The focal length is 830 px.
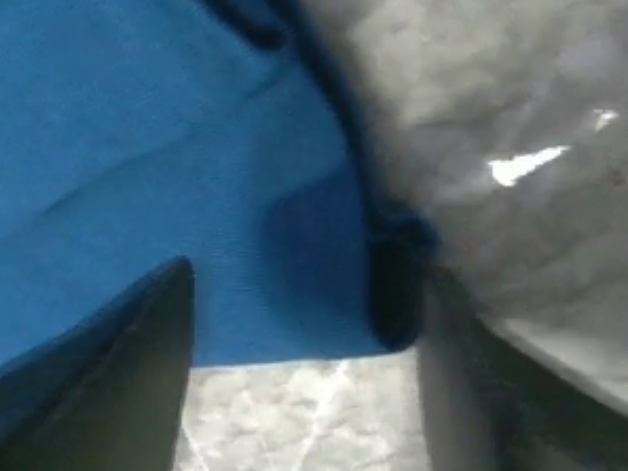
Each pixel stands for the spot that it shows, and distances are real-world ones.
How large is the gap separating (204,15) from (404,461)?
11.4 cm

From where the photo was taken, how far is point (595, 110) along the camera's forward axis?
11.2cm

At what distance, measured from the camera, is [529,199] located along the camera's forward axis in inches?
5.02

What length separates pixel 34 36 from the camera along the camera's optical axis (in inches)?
6.02

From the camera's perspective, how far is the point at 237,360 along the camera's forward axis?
0.603 ft

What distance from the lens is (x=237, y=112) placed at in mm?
140

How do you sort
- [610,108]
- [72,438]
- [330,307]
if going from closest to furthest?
[72,438] < [610,108] < [330,307]

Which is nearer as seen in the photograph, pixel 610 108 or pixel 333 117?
pixel 610 108

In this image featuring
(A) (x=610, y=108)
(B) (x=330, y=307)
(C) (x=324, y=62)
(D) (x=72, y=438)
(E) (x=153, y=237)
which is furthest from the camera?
(E) (x=153, y=237)

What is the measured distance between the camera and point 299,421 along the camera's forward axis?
0.680 ft

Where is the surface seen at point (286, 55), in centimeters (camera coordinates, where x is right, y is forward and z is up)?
(-0.4, 12.5, 2.7)

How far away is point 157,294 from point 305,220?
0.033m

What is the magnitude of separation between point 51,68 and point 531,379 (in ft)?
0.350

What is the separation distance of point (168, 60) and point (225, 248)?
44mm

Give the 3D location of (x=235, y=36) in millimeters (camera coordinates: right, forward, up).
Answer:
(-11, 120, 29)

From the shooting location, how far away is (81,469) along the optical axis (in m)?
0.088

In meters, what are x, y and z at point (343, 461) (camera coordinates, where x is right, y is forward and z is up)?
(0.007, 0.205, -0.054)

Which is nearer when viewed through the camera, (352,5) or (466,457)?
(466,457)

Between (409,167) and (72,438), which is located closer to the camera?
(72,438)

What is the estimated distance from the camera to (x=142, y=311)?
4.64 inches

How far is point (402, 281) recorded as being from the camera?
0.146 meters

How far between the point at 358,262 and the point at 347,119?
0.026 meters

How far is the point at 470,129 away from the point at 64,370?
68mm
